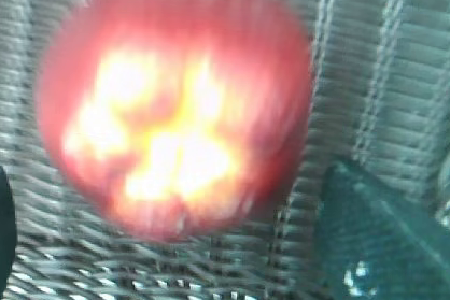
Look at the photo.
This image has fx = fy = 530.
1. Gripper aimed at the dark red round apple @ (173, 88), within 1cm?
nope
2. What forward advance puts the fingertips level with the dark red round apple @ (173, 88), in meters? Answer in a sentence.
The forward distance from the fingertips along the tool axis to the dark red round apple @ (173, 88) is 0.005m.
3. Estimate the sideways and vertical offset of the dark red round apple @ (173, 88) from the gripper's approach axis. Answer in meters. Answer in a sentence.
Aligning the claw with the dark red round apple @ (173, 88) in the gripper frame takes 0.002m right and 0.027m up.
